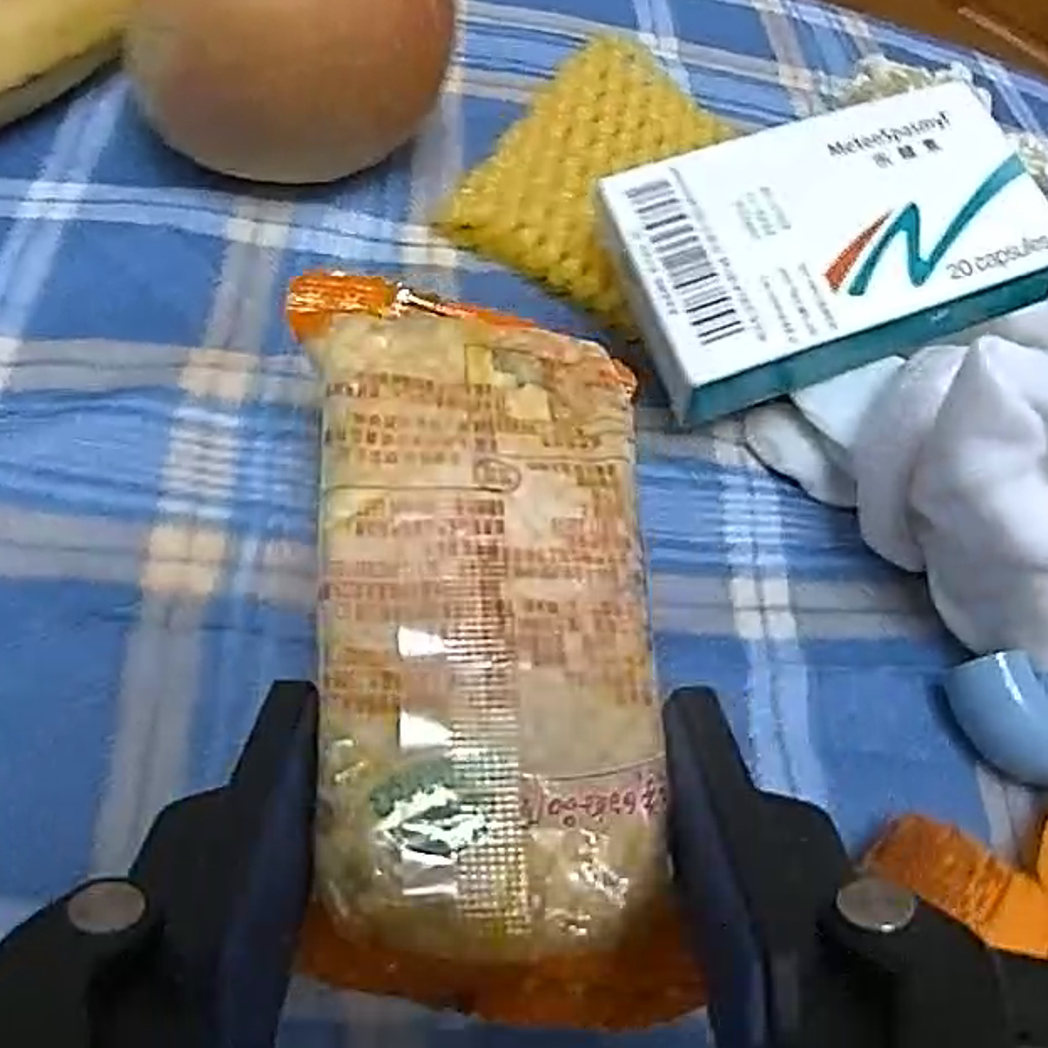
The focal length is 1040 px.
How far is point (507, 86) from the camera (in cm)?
26.5
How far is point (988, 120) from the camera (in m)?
0.195
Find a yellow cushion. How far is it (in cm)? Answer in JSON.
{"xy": [606, 111], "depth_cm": 23.6}
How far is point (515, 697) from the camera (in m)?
0.108
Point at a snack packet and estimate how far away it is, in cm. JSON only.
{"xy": [495, 772], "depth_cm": 10.3}
